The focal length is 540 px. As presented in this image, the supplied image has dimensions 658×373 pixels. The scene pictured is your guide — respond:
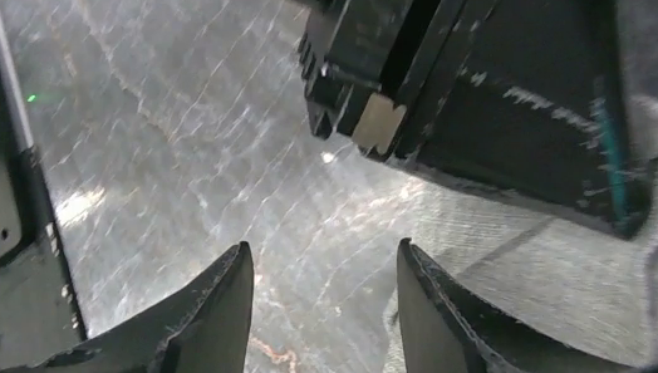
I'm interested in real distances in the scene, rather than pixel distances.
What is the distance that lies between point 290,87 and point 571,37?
123 millimetres

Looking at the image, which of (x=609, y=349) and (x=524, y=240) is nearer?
(x=609, y=349)

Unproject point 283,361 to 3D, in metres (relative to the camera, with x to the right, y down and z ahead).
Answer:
(-0.018, 0.070, 0.215)

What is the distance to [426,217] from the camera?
0.621ft

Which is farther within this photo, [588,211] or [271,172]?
[271,172]

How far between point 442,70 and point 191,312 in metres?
0.065

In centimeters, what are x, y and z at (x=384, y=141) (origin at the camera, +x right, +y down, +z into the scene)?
(1.0, -0.8, 9.6)

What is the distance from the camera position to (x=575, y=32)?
0.390ft

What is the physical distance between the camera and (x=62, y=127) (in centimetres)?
29.1

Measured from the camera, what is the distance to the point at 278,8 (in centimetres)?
22.7

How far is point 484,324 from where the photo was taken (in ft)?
0.294

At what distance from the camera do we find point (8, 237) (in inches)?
11.48

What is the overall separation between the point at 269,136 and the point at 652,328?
150 millimetres

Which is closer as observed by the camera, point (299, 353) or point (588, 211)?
point (588, 211)

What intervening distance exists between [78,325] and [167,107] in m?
0.122

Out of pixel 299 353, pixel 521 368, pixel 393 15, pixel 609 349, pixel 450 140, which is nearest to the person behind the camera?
pixel 521 368

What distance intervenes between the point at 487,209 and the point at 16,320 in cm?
26.0

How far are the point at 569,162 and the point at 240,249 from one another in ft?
0.278

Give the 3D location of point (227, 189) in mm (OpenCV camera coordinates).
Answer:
(-43, 1, 234)

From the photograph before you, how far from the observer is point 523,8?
114mm

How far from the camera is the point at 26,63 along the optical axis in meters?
0.311

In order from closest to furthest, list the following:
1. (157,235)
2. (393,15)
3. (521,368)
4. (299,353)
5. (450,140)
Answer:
(521,368) < (393,15) < (450,140) < (299,353) < (157,235)

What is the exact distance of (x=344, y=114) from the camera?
93 mm
